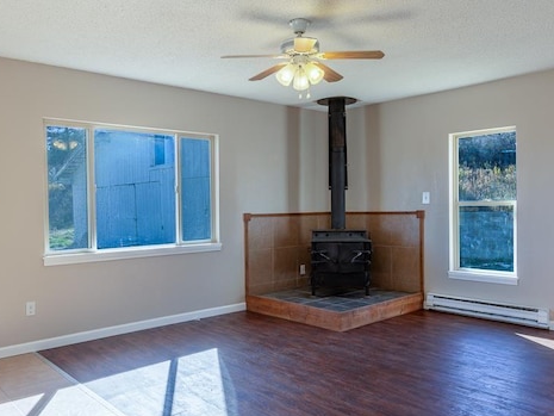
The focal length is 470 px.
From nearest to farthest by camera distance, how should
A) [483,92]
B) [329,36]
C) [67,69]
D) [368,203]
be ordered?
[329,36], [67,69], [483,92], [368,203]

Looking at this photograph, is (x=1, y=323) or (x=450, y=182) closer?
(x=1, y=323)

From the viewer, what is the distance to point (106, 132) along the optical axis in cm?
438

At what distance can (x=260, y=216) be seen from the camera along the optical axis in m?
5.47

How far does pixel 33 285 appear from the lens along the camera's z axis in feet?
12.6

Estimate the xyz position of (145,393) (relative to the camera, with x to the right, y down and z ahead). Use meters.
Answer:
(-0.82, 1.17, 2.94)

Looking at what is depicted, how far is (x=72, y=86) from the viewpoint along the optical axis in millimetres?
4072

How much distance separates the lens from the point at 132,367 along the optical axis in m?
3.41

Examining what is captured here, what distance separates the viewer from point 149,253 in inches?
179

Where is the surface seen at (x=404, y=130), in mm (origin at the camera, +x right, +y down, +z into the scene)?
(1474, -895, 5515)

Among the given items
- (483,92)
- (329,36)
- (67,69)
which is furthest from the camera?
(483,92)

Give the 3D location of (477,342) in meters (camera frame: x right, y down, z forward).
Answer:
(1.68, 1.13, 3.99)

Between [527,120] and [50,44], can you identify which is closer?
[50,44]

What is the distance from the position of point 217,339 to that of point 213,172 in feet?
6.02

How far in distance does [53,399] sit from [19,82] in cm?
248

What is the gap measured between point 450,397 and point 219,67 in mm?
3089

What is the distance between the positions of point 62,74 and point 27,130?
579 mm

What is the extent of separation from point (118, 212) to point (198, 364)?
174 cm

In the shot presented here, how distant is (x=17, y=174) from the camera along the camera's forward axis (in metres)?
3.77

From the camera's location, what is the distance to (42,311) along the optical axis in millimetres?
3878

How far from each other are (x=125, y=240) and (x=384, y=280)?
3.05 meters

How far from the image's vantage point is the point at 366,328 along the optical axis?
447 cm

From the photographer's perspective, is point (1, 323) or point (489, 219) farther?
point (489, 219)
